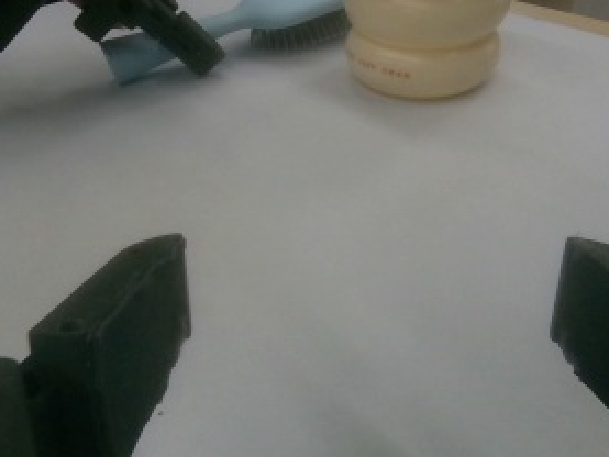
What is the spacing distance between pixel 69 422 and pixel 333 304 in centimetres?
13.4

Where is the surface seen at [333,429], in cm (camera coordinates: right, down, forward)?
(1.0, 6.6, 15.6)

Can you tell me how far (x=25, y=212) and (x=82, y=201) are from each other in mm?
28

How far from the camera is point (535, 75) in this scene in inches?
12.77

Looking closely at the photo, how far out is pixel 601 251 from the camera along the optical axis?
85 millimetres

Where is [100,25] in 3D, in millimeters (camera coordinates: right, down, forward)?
(-128, -128, 305)

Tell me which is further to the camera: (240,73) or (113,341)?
(240,73)

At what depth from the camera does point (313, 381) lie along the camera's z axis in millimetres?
169

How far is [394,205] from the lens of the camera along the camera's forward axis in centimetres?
23.4

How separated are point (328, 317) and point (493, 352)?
0.063 m

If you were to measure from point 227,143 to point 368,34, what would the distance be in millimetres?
112

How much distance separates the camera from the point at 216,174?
26.2 cm

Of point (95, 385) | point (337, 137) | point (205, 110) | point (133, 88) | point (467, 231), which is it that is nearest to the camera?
point (95, 385)

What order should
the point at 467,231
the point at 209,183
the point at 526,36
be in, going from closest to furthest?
1. the point at 467,231
2. the point at 209,183
3. the point at 526,36

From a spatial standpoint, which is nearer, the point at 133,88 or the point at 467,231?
the point at 467,231

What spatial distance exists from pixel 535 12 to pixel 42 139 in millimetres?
465

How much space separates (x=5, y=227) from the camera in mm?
241

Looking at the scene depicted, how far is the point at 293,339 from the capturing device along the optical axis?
18.2 centimetres

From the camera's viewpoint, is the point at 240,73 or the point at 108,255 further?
the point at 240,73

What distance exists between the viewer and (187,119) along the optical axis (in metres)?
0.307

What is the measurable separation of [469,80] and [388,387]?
21.3 centimetres

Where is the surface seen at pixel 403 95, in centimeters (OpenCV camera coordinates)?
(6.4, -8.6, 30.5)

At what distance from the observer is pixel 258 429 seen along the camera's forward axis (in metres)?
0.158
